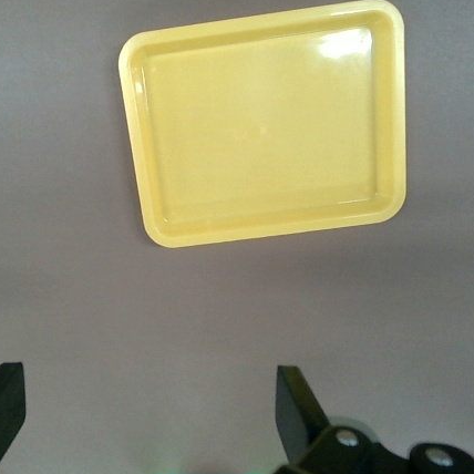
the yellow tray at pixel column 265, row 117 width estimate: 0.331 meters.
